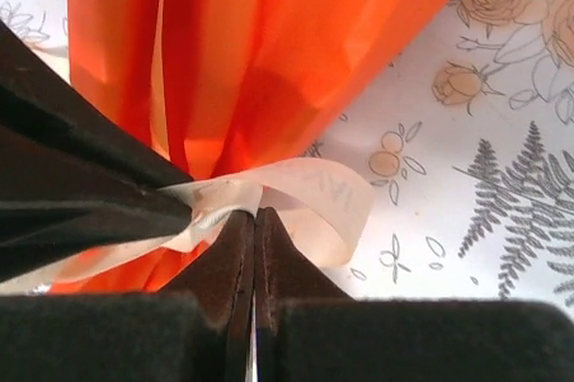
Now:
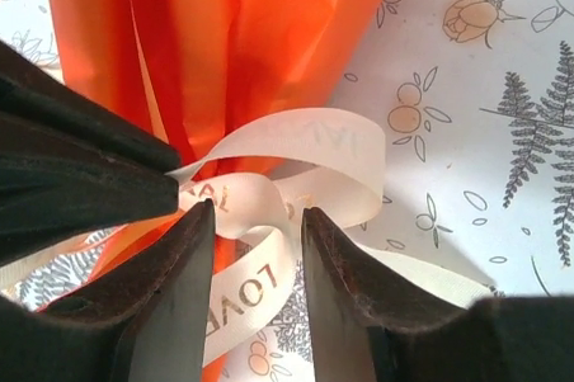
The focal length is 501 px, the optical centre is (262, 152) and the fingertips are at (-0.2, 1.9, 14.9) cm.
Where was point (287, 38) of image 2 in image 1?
[301, 86]
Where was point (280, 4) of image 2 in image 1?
[300, 56]
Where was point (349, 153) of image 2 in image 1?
[343, 204]
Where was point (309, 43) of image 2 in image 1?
[321, 96]
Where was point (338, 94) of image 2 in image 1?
[329, 130]
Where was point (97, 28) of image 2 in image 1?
[115, 38]
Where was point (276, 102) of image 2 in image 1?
[278, 138]
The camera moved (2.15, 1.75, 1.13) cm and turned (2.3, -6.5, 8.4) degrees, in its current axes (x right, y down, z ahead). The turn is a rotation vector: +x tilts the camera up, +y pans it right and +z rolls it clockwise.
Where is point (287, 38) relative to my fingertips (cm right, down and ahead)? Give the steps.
Match in image 1: (301, 86)
Lens distortion: small
Corrected for the turn = (301, 86) rotated by (-2.3, 6.5, -8.4) degrees = (350, 96)
Shift in x = 350 - 287 = 63 px
Pixels from centre = 350 - 262 = 88 px
Depth = (focal length * move right - pixels from centre * move ahead) / shift = (501 * 2.15 - 88 * 1.13) / 63 = (1077.15 - 99.44) / 63 = 977.71 / 63 = 15.5 cm
Right of the camera = (x - centre x) * depth / focal length = (287 - 262) * 15.5 / 501 = 0.8 cm
Down from the camera = (y - centre y) * depth / focal length = (38 - 152) * 15.5 / 501 = -3.5 cm
Offset = (right, down, depth) - fingertips = (0.8, -3.5, 15.5) - (-0.2, 1.9, 14.9) = (1.0, -5.4, 0.6) cm
Would closing now pinch that exact spot? no
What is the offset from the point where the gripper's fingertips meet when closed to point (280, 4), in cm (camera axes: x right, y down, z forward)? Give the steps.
Match in image 1: (300, 56)
Lens distortion: small
Corrected for the turn = (300, 56) rotated by (-2.3, 6.5, -8.4) degrees = (344, 67)
Shift in x = 344 - 280 = 64 px
Pixels from centre = 344 - 262 = 82 px
Depth = (focal length * move right - pixels from centre * move ahead) / shift = (501 * 2.15 - 82 * 1.13) / 64 = (1077.15 - 92.66) / 64 = 984.49 / 64 = 15.4 cm
Right of the camera = (x - centre x) * depth / focal length = (280 - 262) * 15.4 / 501 = 0.6 cm
Down from the camera = (y - centre y) * depth / focal length = (4 - 152) * 15.4 / 501 = -4.5 cm
Offset = (right, down, depth) - fingertips = (0.6, -4.5, 15.4) - (-0.2, 1.9, 14.9) = (0.8, -6.4, 0.5) cm
Would closing now pinch that exact spot? no
